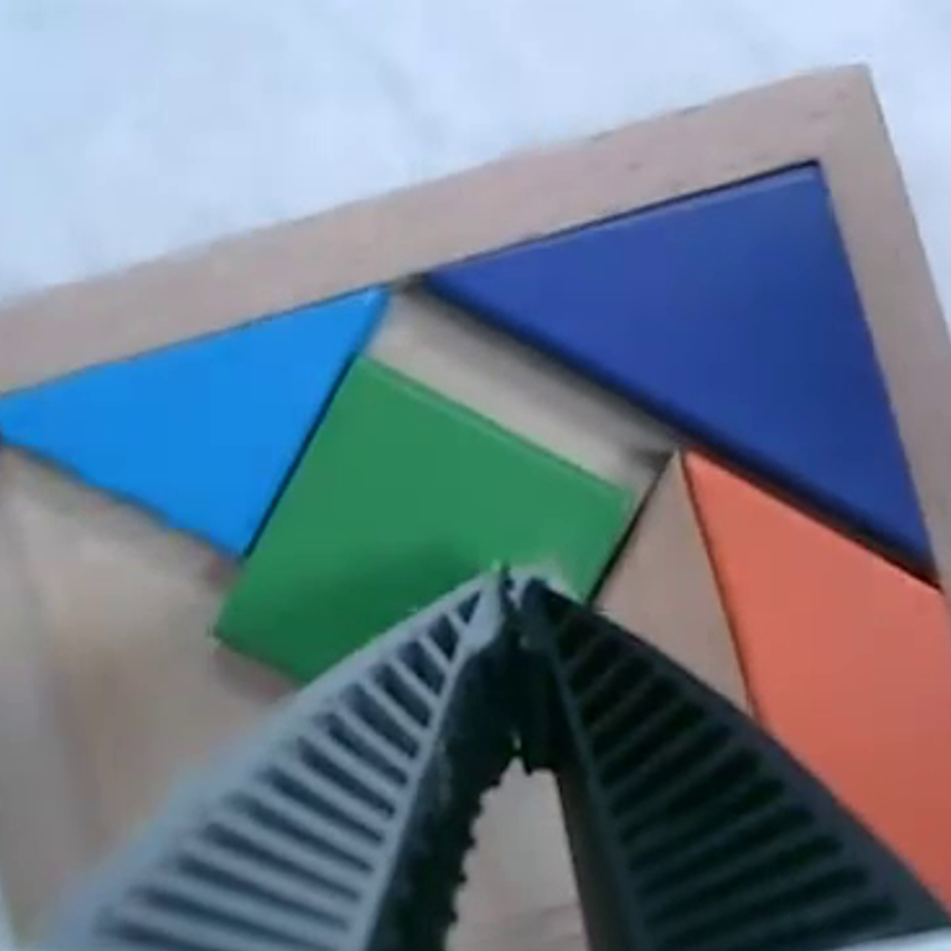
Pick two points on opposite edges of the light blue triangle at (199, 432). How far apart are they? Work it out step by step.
True span ~ 2.4 cm
Edge pixels: (175, 345), (234, 552)
Apparent span = sqrt((234 - 175)**2 + (552 - 345)**2) = 215 px
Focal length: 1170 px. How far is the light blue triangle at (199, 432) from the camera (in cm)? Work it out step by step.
Distance = focal length * true span / apparent span = 1170 * 2.4 / 215 = 13.1 cm
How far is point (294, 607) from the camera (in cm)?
13.2
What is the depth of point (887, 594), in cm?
13.5
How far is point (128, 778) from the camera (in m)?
0.135
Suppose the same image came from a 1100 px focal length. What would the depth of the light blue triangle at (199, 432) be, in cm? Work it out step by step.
Distance = focal length * true span / apparent span = 1100 * 2.4 / 215 = 12.3 cm
